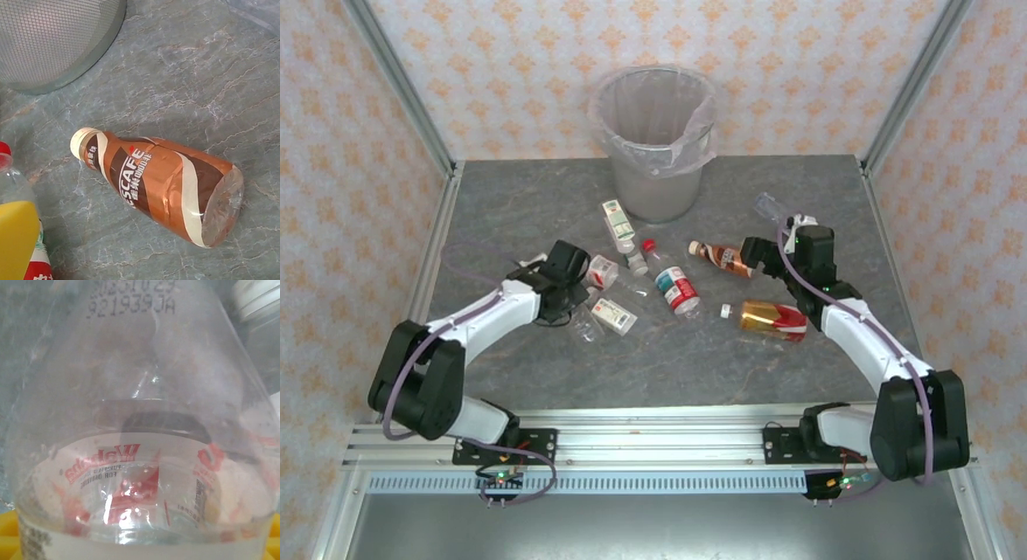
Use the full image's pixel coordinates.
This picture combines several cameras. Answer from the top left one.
Q1. What's the actual width across the brown coffee bottle at [161, 183]?
A1. 5.3 cm

Q2. What's the distance from my viewpoint to the brown coffee bottle at [161, 183]?
A2. 18.9 cm

